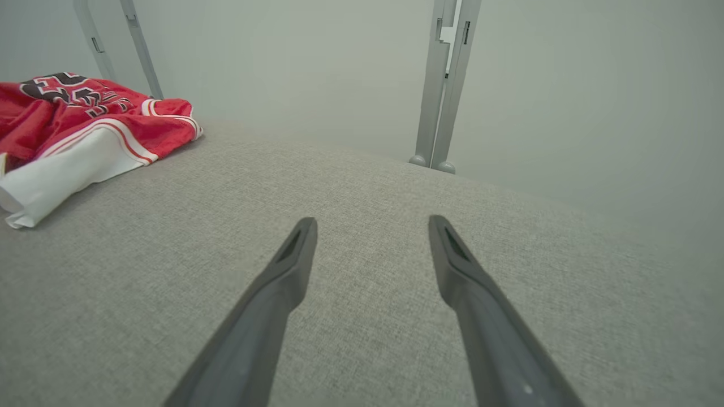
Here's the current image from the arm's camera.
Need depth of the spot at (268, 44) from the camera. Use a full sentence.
Measured from the camera, the spot at (268, 44) is 69.6 cm away.
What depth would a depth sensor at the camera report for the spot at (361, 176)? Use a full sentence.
The camera sees the spot at (361, 176) at a depth of 27.7 cm.
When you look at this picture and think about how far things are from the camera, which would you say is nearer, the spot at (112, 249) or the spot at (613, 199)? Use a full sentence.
From the camera's viewpoint, the closer of the spot at (112, 249) and the spot at (613, 199) is the spot at (112, 249).
